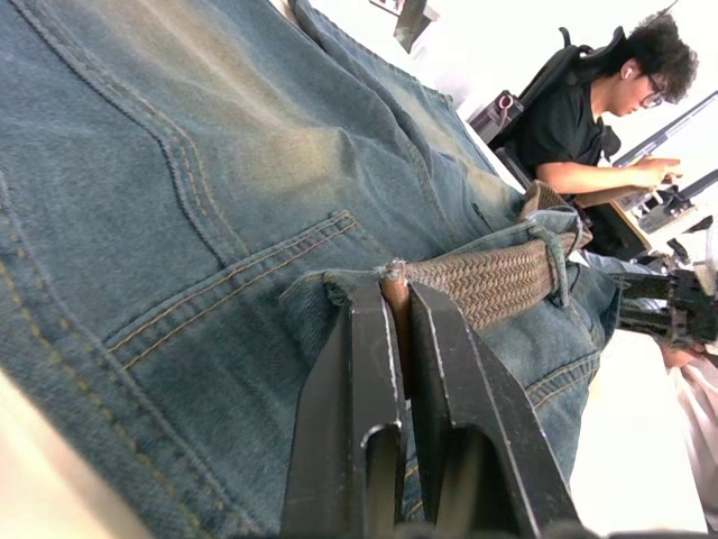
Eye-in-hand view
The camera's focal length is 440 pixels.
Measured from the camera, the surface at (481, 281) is 7.2 inches away.
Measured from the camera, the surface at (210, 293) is 5.2 inches away.
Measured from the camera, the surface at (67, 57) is 6.0 inches away.
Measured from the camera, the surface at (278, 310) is 5.7 inches away.
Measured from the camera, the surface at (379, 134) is 11.6 inches away.
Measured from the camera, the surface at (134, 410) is 3.8 inches away.
